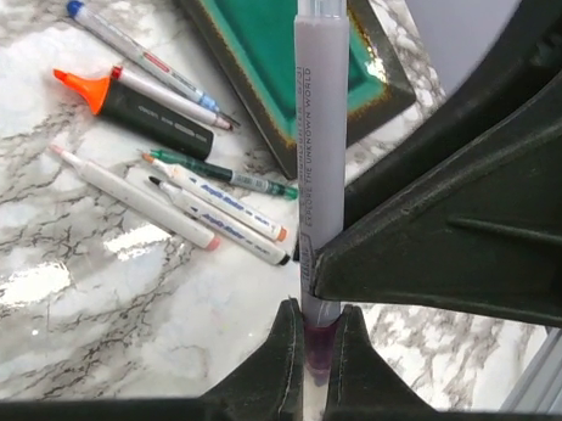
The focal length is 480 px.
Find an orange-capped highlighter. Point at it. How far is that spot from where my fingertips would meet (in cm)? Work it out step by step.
Where the fingertips would meet: pixel (327, 316), depth ~ 14.9 cm
Orange-capped highlighter: pixel (113, 101), depth ~ 28.5 cm
Ahead = object depth - fingertip depth = 28.5 - 14.9 = 13.6 cm
Right of the fingertips ~ -13.5 cm
Down from the fingertips ~ -11.2 cm
Straight-line distance = sqrt(ahead**2 + right**2 + down**2) = sqrt(13.6**2 + (-13.5)**2 + (-11.2)**2) = 22.2 cm
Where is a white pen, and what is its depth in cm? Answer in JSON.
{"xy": [164, 214], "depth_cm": 30.0}
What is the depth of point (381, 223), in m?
0.11
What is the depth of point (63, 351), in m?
0.25
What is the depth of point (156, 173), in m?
0.31
